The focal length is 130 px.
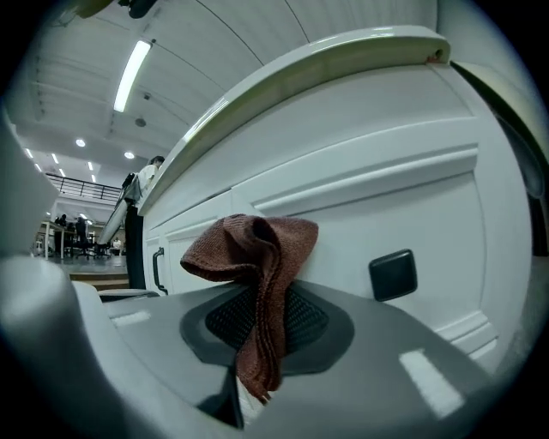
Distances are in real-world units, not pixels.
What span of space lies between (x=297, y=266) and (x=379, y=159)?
105 millimetres

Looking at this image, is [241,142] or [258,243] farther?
[241,142]

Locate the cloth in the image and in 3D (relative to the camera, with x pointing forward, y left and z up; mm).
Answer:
[257,257], at (96, 12, -31)

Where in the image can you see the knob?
(392, 274)

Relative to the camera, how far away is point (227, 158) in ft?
0.572

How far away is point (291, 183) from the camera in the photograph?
0.115 meters

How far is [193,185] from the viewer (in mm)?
221

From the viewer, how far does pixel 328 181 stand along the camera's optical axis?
0.324 ft

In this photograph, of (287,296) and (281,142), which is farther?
(281,142)

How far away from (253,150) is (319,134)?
0.264 ft

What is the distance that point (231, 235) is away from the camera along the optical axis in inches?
4.03

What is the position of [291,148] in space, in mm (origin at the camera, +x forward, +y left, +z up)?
(123, -18, 70)

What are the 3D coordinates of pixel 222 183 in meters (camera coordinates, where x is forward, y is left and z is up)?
(0.173, 0.073, 0.047)

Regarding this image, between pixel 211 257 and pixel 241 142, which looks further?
pixel 241 142

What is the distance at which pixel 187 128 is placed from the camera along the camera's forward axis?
211.5cm

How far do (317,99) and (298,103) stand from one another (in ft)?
0.079

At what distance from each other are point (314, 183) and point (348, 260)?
0.069 metres

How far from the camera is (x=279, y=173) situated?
0.402 feet

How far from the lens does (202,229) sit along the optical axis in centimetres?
18.8
